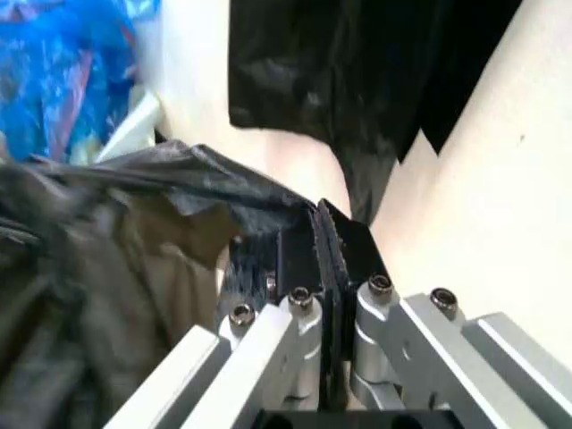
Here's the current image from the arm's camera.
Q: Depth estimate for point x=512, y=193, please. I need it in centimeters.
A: 32.7 centimeters
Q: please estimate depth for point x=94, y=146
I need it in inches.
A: 24.7 inches
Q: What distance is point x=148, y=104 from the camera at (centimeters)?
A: 70.1 centimeters
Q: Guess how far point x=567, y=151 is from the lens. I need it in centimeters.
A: 28.2 centimeters
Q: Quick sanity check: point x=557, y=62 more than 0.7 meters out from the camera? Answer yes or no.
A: No
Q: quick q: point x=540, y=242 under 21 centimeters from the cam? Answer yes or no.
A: No
